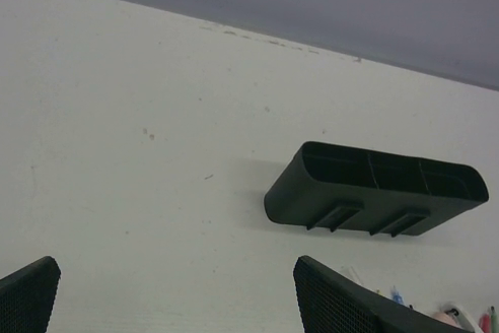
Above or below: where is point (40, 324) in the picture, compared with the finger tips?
below
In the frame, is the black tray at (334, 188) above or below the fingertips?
above
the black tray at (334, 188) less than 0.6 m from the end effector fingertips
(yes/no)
yes
